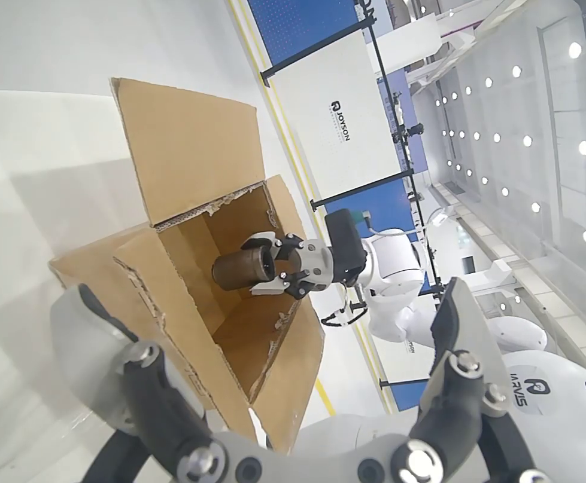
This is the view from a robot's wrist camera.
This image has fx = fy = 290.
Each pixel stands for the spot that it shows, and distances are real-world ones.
Tell me the distance between the spot at (x=449, y=109) and the spot at (x=388, y=367). Answer in a sentence.
I get 6.75 m.

Who is nearer to the camera, the spot at (x=449, y=109) or the spot at (x=388, y=367)? Answer in a sentence.
That would be the spot at (x=388, y=367).

Give an estimate of the distance between the spot at (x=491, y=58) and the spot at (x=435, y=91). Tell me briefly.
Around 1.55 m.

How far does the camera sit from the spot at (x=435, y=91)? Tell me briefly.
Roughly 7.30 m.

Find the depth of the spot at (x=404, y=185). Answer in a sentence.
That's 3.05 m.

does the spot at (x=491, y=58) sit further than 2 m away from the lens
Write 1 for yes and 0 for no.
1

Hey, which is nearer the camera, the spot at (x=328, y=439) or the spot at (x=25, y=137)? Answer in a sentence.
That would be the spot at (x=25, y=137).

Find the distance between the spot at (x=25, y=137) and the spot at (x=404, y=185). Answer in a sentence.
My estimate is 3.13 m.

